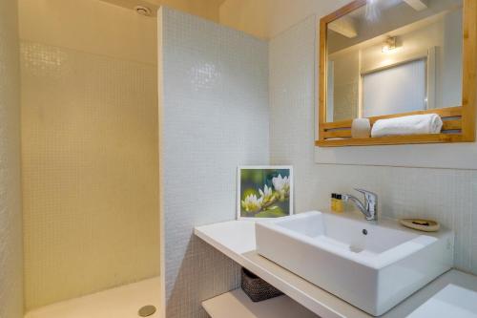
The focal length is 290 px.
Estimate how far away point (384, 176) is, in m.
1.113
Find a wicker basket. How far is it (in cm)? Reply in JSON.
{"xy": [257, 286], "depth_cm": 130.4}
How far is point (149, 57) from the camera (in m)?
2.046
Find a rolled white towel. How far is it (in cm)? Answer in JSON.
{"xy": [408, 125], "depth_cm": 97.3}
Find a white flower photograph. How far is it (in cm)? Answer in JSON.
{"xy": [264, 192], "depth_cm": 147.5}
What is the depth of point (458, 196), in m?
0.937
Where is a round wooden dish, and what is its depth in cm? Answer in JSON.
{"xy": [421, 224], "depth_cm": 93.9}
